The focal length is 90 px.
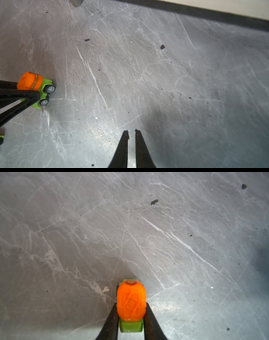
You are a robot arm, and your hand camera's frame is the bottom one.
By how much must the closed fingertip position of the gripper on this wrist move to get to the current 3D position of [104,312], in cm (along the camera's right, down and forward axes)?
(-3.0, 1.2, 1.5)

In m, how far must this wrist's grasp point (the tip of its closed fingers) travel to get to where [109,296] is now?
0.029

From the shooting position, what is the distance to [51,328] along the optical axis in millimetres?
103

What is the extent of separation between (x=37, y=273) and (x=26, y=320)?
0.049 m

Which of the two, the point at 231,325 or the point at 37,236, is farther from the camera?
the point at 231,325

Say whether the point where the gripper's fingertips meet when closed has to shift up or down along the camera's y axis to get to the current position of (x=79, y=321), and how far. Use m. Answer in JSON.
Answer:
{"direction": "down", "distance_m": 0.020}

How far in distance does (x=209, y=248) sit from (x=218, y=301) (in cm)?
6.7

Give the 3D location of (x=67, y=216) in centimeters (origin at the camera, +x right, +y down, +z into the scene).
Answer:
(-7.2, -4.0, 10.7)

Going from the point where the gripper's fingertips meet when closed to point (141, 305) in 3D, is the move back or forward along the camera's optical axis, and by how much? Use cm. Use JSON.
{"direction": "back", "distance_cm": 1.8}

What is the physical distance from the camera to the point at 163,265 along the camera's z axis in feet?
0.385

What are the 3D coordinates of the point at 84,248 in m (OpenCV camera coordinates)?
(-0.053, -0.006, 0.108)

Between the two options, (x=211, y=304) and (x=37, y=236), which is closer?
(x=37, y=236)

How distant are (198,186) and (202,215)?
0.036 meters

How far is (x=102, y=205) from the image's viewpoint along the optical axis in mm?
111

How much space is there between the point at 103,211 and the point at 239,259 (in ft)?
0.623

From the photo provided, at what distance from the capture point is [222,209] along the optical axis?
12.7 cm

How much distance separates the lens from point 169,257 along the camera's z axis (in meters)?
0.119

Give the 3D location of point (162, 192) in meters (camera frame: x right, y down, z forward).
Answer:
(0.040, -0.073, 0.119)

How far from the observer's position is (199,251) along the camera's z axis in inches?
4.84

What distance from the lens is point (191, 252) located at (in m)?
0.122

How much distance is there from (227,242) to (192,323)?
0.364 feet

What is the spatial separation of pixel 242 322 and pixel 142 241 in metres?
0.171

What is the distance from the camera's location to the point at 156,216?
0.117m

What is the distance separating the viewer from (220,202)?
0.418ft
